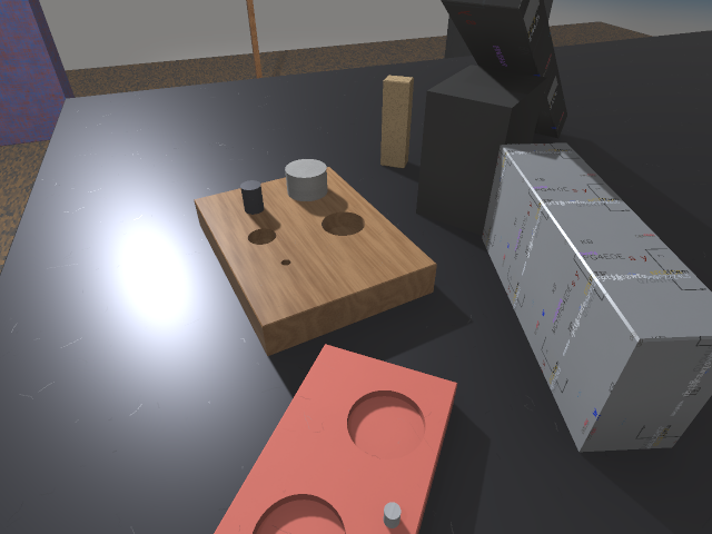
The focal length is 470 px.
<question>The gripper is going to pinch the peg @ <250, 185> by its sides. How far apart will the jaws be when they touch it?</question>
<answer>0.013 m</answer>
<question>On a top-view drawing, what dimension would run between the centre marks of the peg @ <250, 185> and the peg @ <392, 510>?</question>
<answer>0.212 m</answer>
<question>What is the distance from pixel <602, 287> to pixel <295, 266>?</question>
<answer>0.155 m</answer>
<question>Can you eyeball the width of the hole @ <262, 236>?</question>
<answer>0.017 m</answer>
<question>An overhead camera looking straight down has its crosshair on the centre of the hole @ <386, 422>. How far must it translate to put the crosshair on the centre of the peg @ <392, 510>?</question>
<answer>0.039 m</answer>
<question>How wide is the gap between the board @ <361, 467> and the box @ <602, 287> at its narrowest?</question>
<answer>0.047 m</answer>
